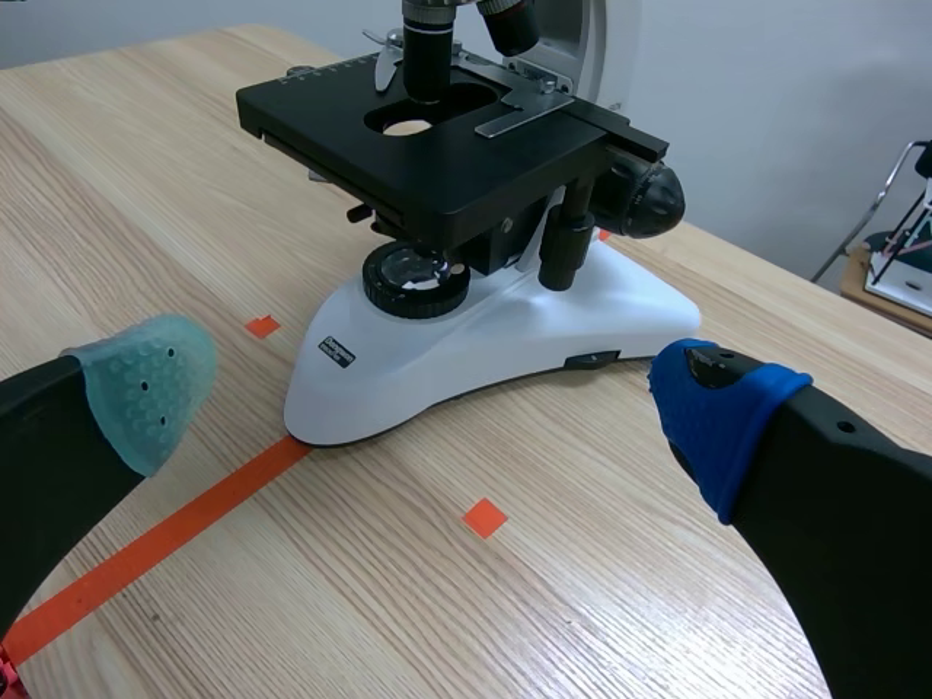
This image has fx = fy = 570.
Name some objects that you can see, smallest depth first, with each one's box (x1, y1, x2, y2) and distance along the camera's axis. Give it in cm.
- white and black microscope: [237, 0, 700, 446]; 25.6 cm
- orange tape strip: [3, 437, 310, 664]; 27.1 cm
- orange tape square: [462, 498, 508, 539]; 33.1 cm
- orange tape square: [246, 315, 281, 339]; 41.9 cm

